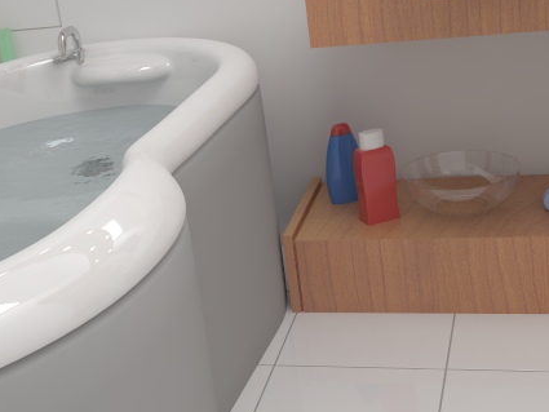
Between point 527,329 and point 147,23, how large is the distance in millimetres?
1116

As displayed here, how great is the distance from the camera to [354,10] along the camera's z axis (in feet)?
7.39

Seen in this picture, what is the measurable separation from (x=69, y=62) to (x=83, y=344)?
1520mm

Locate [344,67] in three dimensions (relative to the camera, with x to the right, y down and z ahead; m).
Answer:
(0.16, -0.32, 2.68)

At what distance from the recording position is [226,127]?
85.6 inches

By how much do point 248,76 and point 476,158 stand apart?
595mm

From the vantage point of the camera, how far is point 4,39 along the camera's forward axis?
2.79 metres

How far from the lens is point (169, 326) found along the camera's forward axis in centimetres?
141

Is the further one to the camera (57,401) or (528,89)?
(528,89)

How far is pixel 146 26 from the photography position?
2738 millimetres

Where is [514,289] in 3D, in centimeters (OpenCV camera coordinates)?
(48, 17, 241)

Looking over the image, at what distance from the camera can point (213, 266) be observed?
2.09 metres

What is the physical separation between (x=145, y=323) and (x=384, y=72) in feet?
4.72

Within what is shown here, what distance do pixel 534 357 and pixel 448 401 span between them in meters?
0.22

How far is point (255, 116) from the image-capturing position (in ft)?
7.64

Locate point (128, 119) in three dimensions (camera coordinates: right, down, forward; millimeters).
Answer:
(-327, -194, 2550)

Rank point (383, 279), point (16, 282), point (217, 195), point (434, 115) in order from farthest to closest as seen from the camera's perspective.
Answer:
point (434, 115), point (383, 279), point (217, 195), point (16, 282)

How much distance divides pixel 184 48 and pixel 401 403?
937mm

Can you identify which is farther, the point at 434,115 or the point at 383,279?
the point at 434,115

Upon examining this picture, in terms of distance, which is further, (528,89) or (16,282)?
(528,89)

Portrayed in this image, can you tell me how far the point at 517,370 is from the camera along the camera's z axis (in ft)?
7.27

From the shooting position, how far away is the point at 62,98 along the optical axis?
267 cm

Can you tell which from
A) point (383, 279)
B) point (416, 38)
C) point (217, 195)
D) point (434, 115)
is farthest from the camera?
point (434, 115)
